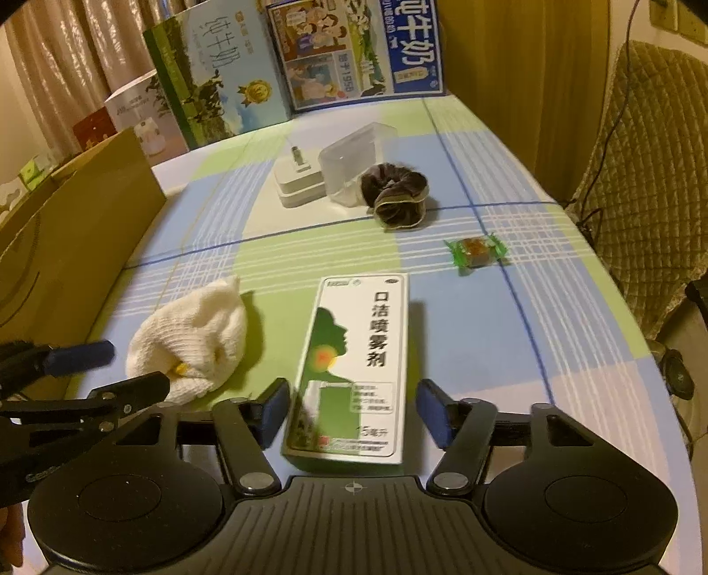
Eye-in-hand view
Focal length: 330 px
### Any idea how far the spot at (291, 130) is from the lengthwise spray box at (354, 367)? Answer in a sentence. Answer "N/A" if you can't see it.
In the real scene, the spot at (291, 130) and the lengthwise spray box at (354, 367) are separated by 473 millimeters, point to point.

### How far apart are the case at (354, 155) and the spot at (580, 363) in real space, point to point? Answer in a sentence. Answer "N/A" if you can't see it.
The actual distance between the case at (354, 155) and the spot at (580, 363) is close to 259 millimeters.

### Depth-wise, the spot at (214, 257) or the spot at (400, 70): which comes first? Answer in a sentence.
From the camera's viewpoint, the closer of the spot at (214, 257) and the spot at (400, 70) is the spot at (214, 257).

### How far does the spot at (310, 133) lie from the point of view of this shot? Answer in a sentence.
The spot at (310, 133) appears at a camera distance of 461 millimeters.

